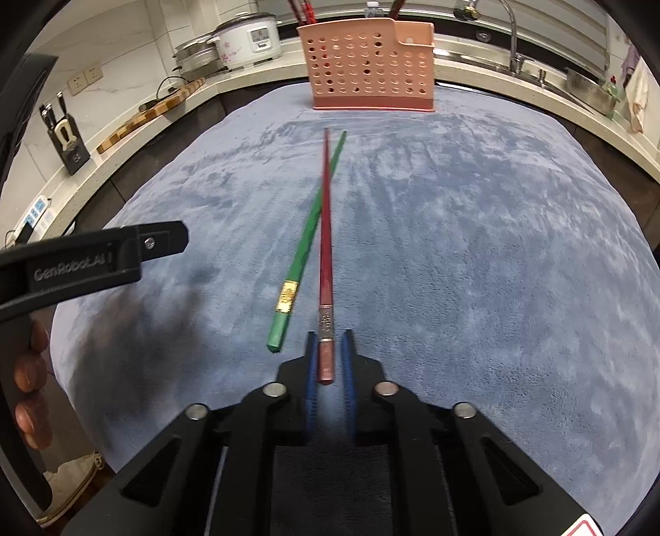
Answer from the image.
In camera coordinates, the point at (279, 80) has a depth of 0.522 m.
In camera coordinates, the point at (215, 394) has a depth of 0.114 m.
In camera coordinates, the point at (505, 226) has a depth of 0.148 m.
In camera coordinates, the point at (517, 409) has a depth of 0.086 m.
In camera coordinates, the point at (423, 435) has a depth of 0.056 m.
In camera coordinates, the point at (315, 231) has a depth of 0.168 m.
